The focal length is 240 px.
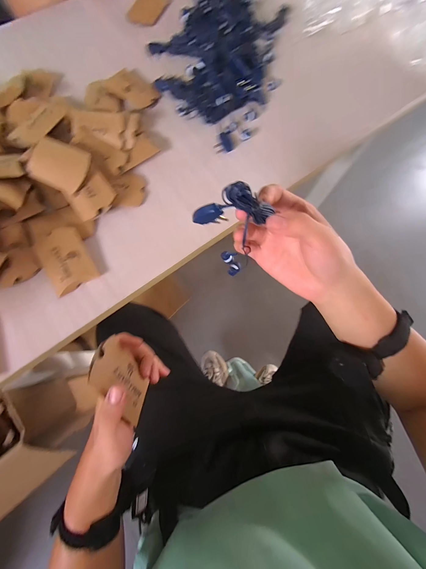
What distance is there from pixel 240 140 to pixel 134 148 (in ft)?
0.56

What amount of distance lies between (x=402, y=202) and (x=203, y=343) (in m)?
1.49

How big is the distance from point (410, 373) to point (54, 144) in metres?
0.56

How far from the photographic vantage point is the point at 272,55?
1.425 ft

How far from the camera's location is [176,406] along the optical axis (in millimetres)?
464

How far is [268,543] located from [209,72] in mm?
671

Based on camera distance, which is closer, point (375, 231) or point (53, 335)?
point (53, 335)

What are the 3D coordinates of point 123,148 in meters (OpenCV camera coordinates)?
(-0.136, -0.207, 0.360)

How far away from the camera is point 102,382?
8.60 inches

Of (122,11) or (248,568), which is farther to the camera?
(122,11)

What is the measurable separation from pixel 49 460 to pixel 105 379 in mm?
587

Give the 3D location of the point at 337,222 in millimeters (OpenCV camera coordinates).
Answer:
(614, -306, 1169)

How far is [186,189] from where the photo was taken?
1.236 ft

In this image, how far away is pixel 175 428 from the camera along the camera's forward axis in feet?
1.45

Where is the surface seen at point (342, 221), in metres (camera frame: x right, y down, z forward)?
(0.637, -0.309, 1.158)

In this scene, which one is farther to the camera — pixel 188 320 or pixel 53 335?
pixel 188 320

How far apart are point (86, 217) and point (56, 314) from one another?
5.51 inches

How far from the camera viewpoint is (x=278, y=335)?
1.01 metres

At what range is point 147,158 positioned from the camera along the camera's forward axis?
37.3cm

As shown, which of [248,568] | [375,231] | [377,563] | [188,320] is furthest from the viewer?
[375,231]

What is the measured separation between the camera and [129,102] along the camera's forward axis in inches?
15.56

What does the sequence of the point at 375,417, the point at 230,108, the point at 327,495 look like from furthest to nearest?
1. the point at 375,417
2. the point at 230,108
3. the point at 327,495

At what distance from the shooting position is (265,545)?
0.25 m
